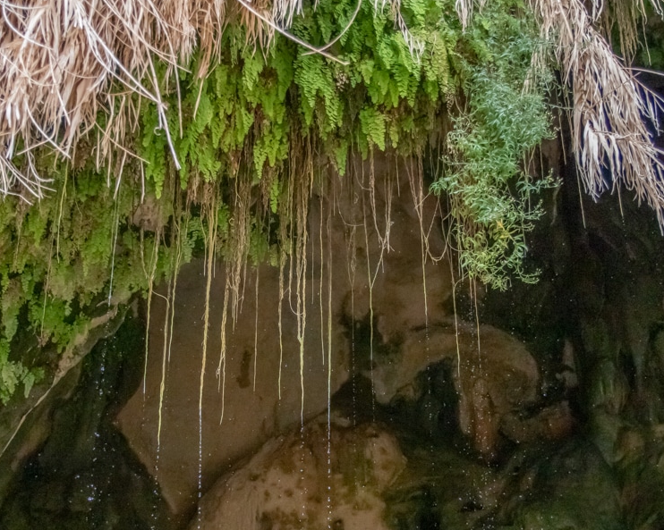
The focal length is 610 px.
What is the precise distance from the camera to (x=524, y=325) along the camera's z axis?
632cm

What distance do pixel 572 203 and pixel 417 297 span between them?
1.82 meters

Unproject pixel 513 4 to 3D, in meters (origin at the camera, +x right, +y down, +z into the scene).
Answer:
(0.86, -1.24, 2.90)

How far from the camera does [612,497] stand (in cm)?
530

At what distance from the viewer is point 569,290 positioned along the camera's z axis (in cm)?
611

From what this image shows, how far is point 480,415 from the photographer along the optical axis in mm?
6237

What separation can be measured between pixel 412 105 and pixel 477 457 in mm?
4324

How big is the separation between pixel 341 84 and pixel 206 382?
425 centimetres

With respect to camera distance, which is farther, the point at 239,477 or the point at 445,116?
the point at 239,477

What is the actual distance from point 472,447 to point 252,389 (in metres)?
2.34

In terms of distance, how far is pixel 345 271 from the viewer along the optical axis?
6.45 m

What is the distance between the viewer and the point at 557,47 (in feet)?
9.62

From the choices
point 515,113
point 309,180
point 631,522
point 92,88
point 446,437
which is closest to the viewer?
point 92,88

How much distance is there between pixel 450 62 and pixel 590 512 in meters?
4.27

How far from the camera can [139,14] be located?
2.35m

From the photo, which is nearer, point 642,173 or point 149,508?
point 642,173

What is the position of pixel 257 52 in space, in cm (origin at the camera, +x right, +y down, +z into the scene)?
(-33, -95, 271)

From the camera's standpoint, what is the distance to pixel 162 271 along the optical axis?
4.34m

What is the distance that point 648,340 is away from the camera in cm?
563

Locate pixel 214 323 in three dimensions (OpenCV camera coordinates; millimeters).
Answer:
(-1211, 599, 6258)

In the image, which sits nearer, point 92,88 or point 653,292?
point 92,88

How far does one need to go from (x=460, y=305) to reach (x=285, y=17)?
435cm

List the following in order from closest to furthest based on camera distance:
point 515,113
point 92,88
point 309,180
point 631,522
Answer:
point 92,88 < point 515,113 < point 309,180 < point 631,522
